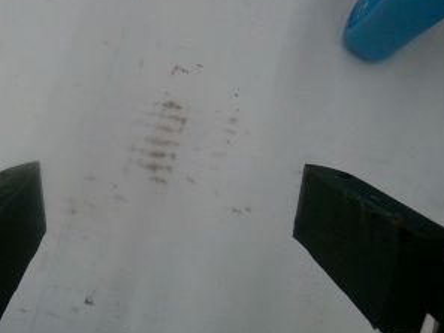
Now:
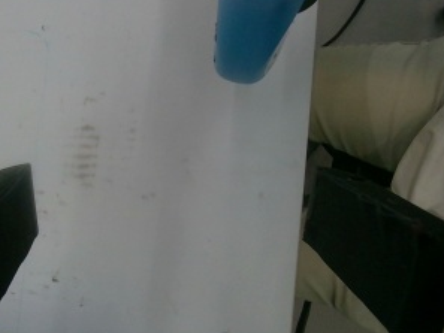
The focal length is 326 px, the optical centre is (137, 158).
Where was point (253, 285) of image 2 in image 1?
out of view
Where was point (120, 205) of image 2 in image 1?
[200, 215]
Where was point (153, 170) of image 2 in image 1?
[253, 178]
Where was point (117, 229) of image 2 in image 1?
[191, 247]
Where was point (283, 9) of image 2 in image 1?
moved
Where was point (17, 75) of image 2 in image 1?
[84, 19]
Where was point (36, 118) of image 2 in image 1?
[102, 79]
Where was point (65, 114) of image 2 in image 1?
[143, 81]
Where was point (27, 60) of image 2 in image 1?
[102, 3]
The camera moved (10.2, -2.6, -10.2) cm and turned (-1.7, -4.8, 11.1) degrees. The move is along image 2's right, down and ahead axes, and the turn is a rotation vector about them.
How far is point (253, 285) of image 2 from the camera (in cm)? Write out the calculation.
Match in image 1: out of view, so can't triangulate
Depth by eye ≈ 33.3 cm
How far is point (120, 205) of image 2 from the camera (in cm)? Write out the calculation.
Match in image 1: (200, 215)
Lens distortion: small
Corrected for the turn = (200, 215) rotated by (1.7, 4.8, -11.1) degrees = (237, 190)
Shift in x = 237 - 120 = 117 px
Pixels from centre = 237 - 137 = 100 px
Depth = (focal length * move right - pixels from centre * move ahead) / shift = (326 * 10.2 - 100 * (-10.2)) / 117 = (3325.2 - (-1020)) / 117 = 4345.2 / 117 = 37.1 cm
